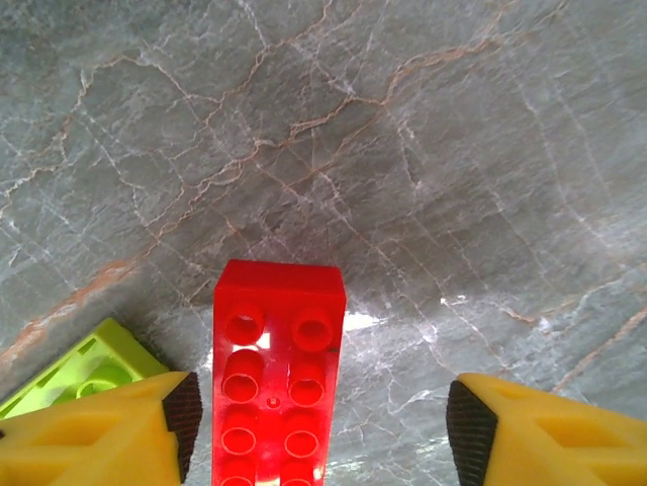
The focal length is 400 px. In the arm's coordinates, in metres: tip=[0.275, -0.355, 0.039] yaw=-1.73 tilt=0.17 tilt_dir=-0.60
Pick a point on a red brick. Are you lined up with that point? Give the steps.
Red brick: at (277, 375)
Spot straight below the gripper: (322, 378)
Offset right in the image ~ -0.011 m
Offset up in the image ~ -0.001 m
Image right, in the arm's axes = (cos(yaw), sin(yaw)) = (cos(-1.73), sin(-1.73)) = (-0.159, -0.987)
Image up, in the arm's axes = (-sin(yaw), cos(yaw)) = (0.987, -0.159)
Move = offset right * image right + offset up * image up = -0.011 * (-0.159, -0.987) + (-0.001) * (0.987, -0.159) = (0.001, 0.011) m
Goal = tip + move = (0.275, -0.355) + (0.001, 0.011) = (0.276, -0.344) m
Length of the move = sqrt(0.001**2 + 0.011**2) = 0.011 m
Lined up (within 0.02 m)? 0.011 < 0.02, so yes
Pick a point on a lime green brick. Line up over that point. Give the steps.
Lime green brick: at (76, 373)
Spot straight below the gripper: (322, 378)
Offset right in the image ~ -0.067 m
Offset up in the image ~ -0.004 m
Image right, in the arm's axes = (cos(yaw), sin(yaw)) = (cos(-1.73), sin(-1.73)) = (-0.159, -0.987)
Image up, in the arm's axes = (-sin(yaw), cos(yaw)) = (0.987, -0.159)
Move = offset right * image right + offset up * image up = -0.067 * (-0.159, -0.987) + (-0.004) * (0.987, -0.159) = (0.007, 0.067) m
Goal = tip + move = (0.275, -0.355) + (0.007, 0.067) = (0.282, -0.288) m
Length of the move = sqrt(0.007**2 + 0.067**2) = 0.067 m
Lined up before moving (within 0.02 m)? 0.067 >= 0.02, so no
